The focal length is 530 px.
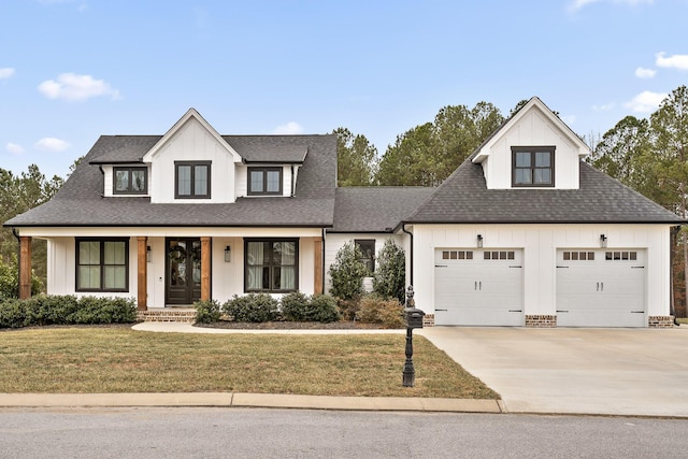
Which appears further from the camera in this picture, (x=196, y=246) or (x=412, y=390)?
(x=196, y=246)

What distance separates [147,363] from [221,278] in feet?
31.6

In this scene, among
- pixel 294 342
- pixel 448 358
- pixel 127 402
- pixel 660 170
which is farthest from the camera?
pixel 660 170

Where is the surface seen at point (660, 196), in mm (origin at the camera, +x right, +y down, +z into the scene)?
(18347, -1931, 30891)

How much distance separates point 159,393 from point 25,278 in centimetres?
1289

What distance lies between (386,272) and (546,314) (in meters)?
5.39

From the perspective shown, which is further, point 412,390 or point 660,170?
point 660,170

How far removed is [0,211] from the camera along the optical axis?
39.5m

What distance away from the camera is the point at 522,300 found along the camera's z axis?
53.8 feet

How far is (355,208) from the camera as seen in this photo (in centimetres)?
2166

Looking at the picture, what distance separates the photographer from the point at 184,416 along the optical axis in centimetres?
655

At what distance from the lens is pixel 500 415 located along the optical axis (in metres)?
6.72

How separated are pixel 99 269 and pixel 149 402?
13.5 m

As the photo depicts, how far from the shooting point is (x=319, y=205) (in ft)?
64.1

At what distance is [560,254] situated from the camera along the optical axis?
16.5 m

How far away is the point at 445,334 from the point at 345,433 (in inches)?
353

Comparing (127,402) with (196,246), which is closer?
(127,402)

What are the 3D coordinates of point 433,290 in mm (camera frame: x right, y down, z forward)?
(2773, 1893, 16469)

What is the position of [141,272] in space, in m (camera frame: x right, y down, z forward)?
(-6.66, 1.41, 17.53)

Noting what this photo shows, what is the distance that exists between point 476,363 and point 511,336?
4423mm

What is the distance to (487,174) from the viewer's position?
17.6 metres

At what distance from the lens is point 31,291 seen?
62.6ft

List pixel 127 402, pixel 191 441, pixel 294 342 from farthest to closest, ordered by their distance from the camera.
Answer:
pixel 294 342, pixel 127 402, pixel 191 441
